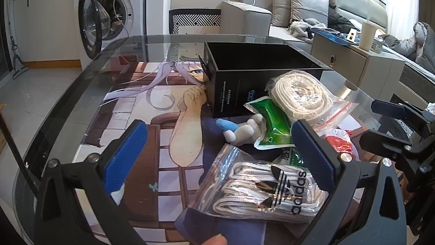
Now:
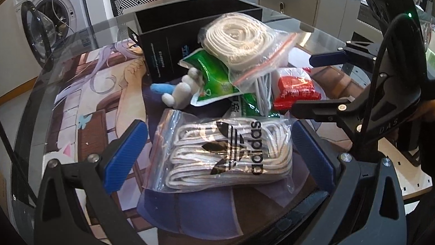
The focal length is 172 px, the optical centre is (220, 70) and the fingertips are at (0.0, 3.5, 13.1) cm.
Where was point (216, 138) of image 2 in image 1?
[268, 178]
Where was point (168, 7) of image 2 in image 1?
[240, 47]
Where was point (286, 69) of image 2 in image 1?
[333, 130]
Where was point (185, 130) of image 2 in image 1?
[242, 166]
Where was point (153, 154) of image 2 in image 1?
[206, 180]
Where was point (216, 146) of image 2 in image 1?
[267, 186]
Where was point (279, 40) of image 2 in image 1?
[336, 107]
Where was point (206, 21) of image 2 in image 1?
[276, 72]
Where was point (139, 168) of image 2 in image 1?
[187, 188]
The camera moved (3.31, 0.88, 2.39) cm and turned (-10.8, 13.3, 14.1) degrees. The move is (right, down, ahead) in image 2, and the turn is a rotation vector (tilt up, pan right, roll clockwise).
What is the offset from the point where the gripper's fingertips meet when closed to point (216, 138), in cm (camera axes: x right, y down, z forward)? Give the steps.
In image 1: (268, 178)
Lens distortion: too large to triangulate
Estimated depth ≈ 12.6 cm
Right of the camera ≈ -0.3 cm
Down from the camera ≈ 5.2 cm
Offset = (right, down, depth) − fingertips = (-0.3, 5.2, 12.6) − (0.0, 3.5, 13.1) = (-0.3, 1.7, -0.5) cm
Between the fingers? maybe
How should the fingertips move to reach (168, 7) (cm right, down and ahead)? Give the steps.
In image 1: (240, 47)
Lens distortion: too large to triangulate
Estimated depth ≈ 27.6 cm
Right of the camera ≈ -9.1 cm
Down from the camera ≈ -11.1 cm
Offset = (right, down, depth) − fingertips = (-9.1, -11.1, 27.6) − (0.0, 3.5, 13.1) = (-9.1, -14.6, 14.5) cm
Between the fingers? no
